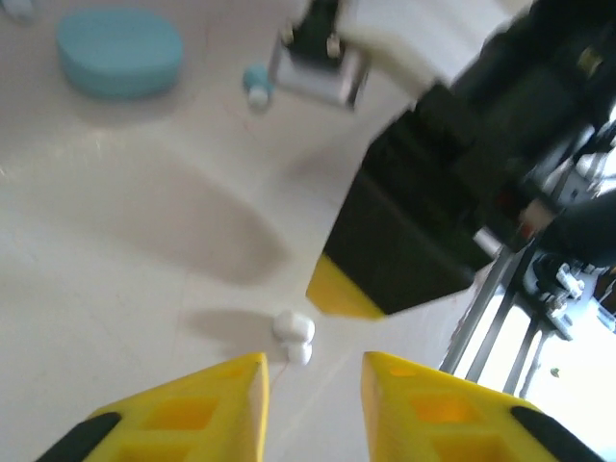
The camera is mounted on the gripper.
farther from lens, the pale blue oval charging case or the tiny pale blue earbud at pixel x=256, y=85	the tiny pale blue earbud
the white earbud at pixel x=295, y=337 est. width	2.1 cm
